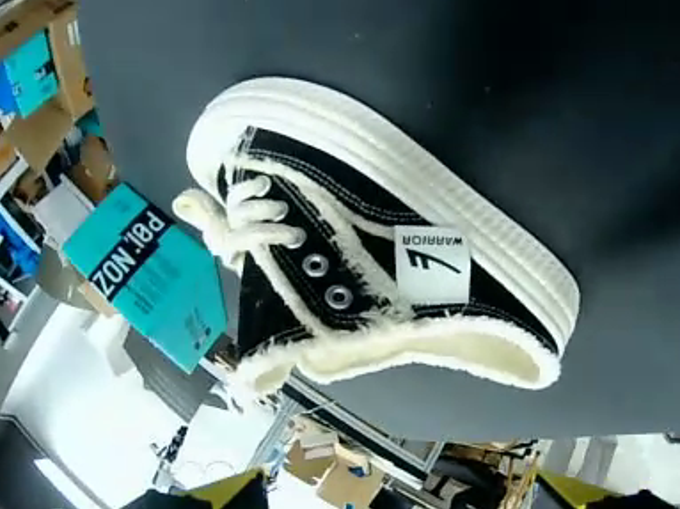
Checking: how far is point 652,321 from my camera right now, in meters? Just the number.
0.148
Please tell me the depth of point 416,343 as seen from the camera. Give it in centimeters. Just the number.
20.5
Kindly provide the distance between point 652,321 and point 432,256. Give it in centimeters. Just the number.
13.2
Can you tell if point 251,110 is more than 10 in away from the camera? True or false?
False
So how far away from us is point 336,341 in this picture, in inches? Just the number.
5.5
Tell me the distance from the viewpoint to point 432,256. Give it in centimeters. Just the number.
16.0
